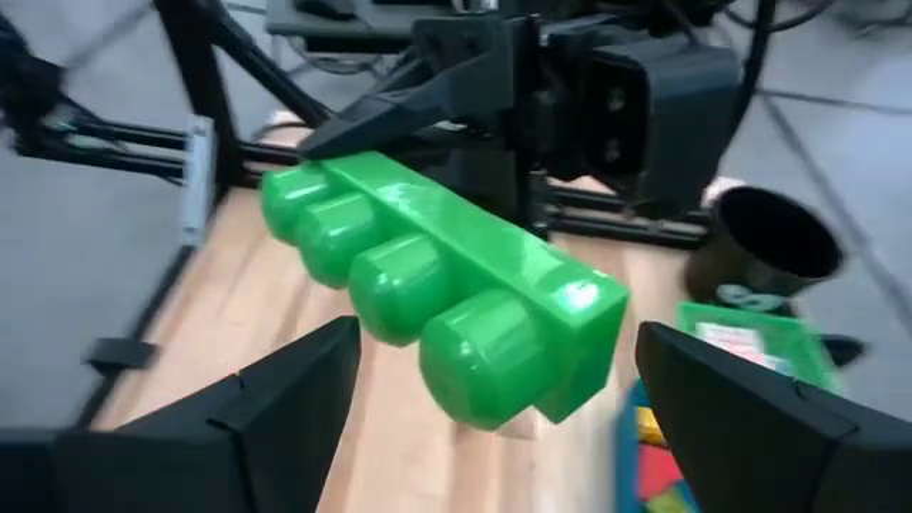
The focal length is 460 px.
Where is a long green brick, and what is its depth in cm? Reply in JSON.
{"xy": [458, 282], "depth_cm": 11.3}
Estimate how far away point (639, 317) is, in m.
0.56
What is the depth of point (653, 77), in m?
0.14
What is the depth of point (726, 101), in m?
0.15
